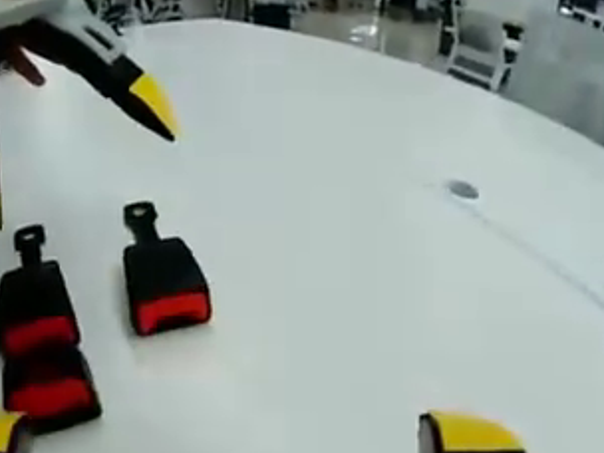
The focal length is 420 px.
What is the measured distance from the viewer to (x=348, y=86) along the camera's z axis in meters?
0.790

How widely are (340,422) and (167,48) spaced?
107.7 cm

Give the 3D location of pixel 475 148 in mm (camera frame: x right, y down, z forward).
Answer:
(270, -117, 598)

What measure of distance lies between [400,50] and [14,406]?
5.585 meters

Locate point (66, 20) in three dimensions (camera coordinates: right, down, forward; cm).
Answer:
(-14.7, -14.0, 22.2)

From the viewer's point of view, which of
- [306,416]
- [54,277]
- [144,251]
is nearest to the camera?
[306,416]

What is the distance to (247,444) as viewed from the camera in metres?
0.193

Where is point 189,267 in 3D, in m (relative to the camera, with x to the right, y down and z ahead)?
(-0.070, 0.026, 0.258)

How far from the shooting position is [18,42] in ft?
0.734

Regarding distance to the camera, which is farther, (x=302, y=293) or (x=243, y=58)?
(x=243, y=58)

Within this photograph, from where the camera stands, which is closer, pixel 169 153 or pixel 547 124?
pixel 169 153

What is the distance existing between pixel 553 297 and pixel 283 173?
29.7 centimetres

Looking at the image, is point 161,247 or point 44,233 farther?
point 44,233

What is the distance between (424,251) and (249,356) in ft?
0.615

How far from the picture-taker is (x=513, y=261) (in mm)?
362

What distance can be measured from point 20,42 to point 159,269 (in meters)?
0.190

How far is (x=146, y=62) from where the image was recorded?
0.873 m

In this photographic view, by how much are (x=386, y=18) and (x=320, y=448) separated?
5.837 metres

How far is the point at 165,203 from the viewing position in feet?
1.211

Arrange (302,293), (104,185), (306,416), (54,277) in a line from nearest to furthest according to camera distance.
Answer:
(306,416), (54,277), (302,293), (104,185)

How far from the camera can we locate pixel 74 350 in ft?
0.646

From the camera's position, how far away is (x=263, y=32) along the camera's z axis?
136.1cm

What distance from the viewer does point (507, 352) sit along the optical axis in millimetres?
267
